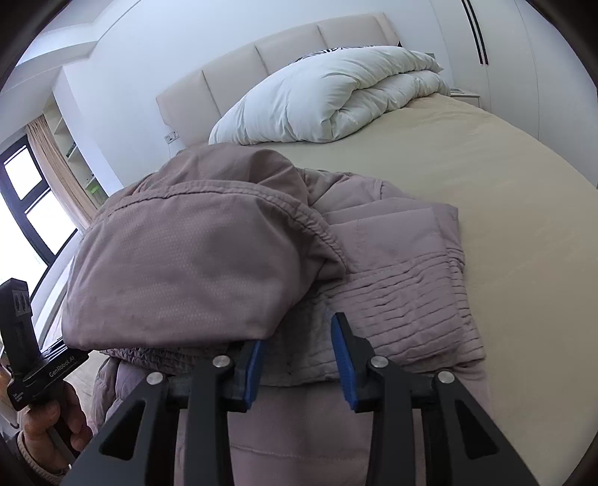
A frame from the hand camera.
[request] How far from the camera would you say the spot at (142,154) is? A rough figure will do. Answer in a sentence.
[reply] Along the camera's viewing axis, the spot at (142,154) is 1.66 m out.
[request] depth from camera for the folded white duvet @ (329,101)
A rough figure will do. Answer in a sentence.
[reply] In camera coordinates, the folded white duvet @ (329,101) has a depth of 0.47 m.
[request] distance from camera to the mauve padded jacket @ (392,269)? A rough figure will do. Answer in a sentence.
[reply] The distance from the camera to the mauve padded jacket @ (392,269) is 0.16 m.
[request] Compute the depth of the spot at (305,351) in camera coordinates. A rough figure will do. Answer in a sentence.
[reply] The camera is separated from the spot at (305,351) by 0.15 m.
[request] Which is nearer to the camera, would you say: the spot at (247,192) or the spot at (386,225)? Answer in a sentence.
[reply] Checking the spot at (247,192) against the spot at (386,225), the one with less depth is the spot at (247,192).
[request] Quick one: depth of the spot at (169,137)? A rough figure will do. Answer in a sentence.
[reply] The photo places the spot at (169,137) at a depth of 1.65 m.
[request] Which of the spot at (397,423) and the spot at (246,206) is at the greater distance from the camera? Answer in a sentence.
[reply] Given the spot at (397,423) and the spot at (246,206), the farther one from the lens is the spot at (246,206).
